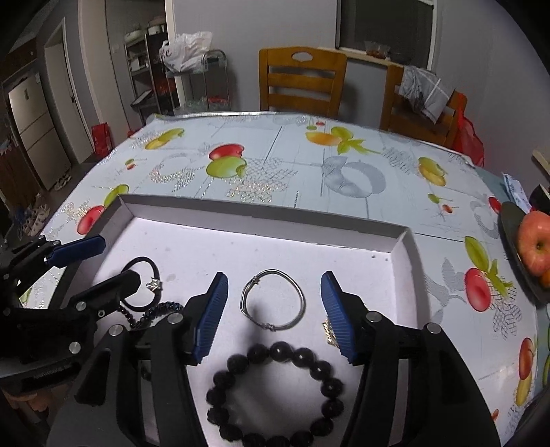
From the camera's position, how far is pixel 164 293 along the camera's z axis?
15.5 cm

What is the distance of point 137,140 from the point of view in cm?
36.7

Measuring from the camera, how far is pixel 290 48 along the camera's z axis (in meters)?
0.727

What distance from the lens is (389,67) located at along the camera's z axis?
2.058 ft

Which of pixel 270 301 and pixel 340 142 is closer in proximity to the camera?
pixel 270 301

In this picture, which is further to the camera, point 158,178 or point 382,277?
point 158,178

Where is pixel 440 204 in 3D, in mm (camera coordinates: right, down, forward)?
(232, -30, 224)

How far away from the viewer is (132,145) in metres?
0.354

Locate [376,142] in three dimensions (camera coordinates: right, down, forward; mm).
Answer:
(184, -148, 324)

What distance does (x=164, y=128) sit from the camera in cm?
38.9

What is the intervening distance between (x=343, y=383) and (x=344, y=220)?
0.403 ft

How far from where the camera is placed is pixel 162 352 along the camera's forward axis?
5.6 centimetres

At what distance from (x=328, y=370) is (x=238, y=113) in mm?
454

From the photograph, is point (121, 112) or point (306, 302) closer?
point (306, 302)

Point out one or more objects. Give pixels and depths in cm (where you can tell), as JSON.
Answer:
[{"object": "big black bead bracelet", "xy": [275, 392]}, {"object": "shallow white tray", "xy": [261, 223], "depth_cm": 17.9}, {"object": "fruit-print table", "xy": [309, 165], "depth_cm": 27.2}, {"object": "small gold chain", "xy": [328, 333]}, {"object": "silver bangle", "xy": [273, 304]}]

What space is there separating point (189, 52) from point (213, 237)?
1018mm

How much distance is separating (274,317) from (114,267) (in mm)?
166

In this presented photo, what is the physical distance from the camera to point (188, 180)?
0.257 meters
